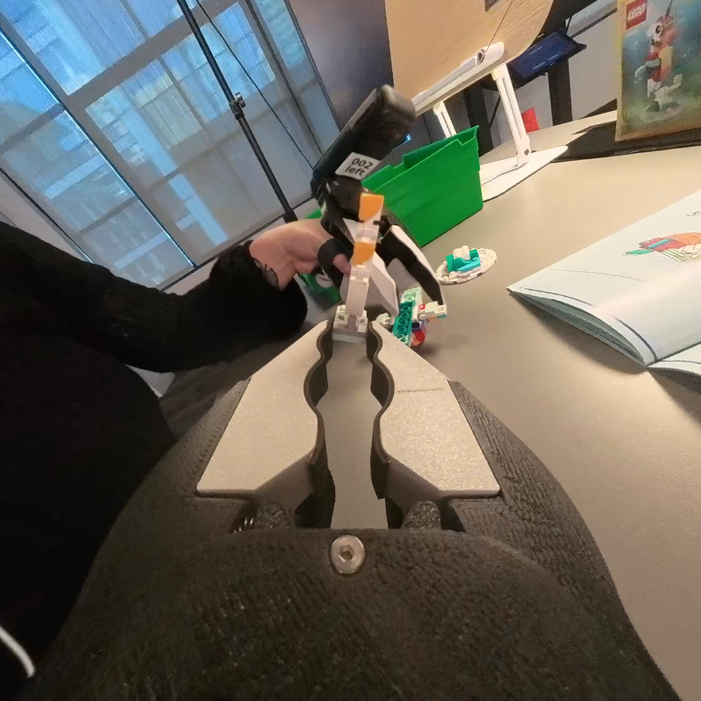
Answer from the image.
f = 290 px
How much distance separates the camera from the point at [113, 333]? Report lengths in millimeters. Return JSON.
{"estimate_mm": 350}
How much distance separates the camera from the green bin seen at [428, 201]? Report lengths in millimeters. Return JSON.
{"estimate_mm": 397}
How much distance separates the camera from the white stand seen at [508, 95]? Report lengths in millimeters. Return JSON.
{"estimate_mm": 428}
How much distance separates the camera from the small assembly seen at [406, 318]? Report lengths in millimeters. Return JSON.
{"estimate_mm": 252}
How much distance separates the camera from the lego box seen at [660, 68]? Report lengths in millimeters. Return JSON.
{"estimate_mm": 314}
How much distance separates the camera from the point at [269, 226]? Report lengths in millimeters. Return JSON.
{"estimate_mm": 2752}
